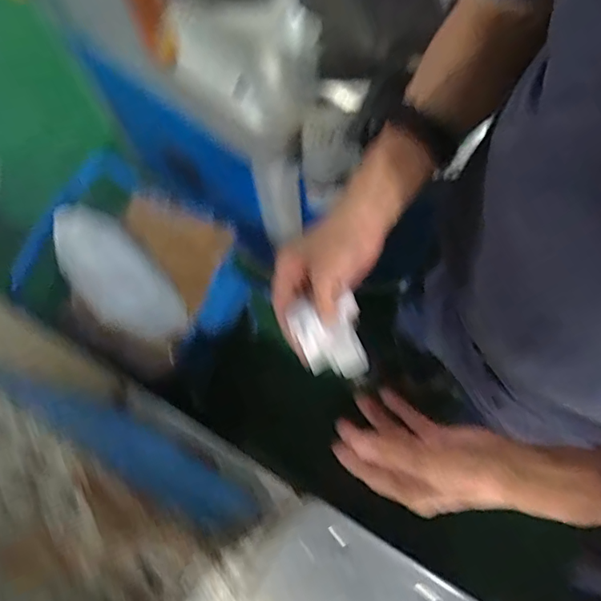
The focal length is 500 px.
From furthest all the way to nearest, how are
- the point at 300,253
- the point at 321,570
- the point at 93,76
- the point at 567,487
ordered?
the point at 93,76
the point at 321,570
the point at 300,253
the point at 567,487

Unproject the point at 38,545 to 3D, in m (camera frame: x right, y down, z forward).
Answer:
(-0.162, 0.151, 0.306)

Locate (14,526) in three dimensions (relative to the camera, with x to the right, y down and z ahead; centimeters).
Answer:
(-17.8, 14.1, 30.9)

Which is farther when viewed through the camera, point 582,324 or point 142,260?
point 142,260

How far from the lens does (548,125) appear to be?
0.888ft

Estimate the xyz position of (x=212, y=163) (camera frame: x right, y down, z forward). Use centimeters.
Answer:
(-23.7, -36.8, 133.5)

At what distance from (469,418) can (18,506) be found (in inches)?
42.90

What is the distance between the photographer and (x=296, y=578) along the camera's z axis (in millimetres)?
652

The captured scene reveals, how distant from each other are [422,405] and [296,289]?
0.92m

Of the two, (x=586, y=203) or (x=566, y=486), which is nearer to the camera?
(x=586, y=203)

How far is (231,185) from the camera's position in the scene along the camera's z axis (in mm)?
1373

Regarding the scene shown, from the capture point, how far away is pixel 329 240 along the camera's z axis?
443mm

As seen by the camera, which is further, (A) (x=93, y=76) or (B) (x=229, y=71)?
(A) (x=93, y=76)

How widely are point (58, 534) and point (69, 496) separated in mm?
22

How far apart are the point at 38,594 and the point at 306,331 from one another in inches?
10.72

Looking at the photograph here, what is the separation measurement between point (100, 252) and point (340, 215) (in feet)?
1.66

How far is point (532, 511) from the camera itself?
0.37m

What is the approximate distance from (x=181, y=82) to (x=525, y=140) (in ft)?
2.39

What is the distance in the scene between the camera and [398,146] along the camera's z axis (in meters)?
0.42

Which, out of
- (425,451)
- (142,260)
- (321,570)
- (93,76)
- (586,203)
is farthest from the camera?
(93,76)

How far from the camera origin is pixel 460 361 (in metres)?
0.59

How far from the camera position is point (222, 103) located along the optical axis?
879 millimetres

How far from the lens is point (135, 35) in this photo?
105.9cm
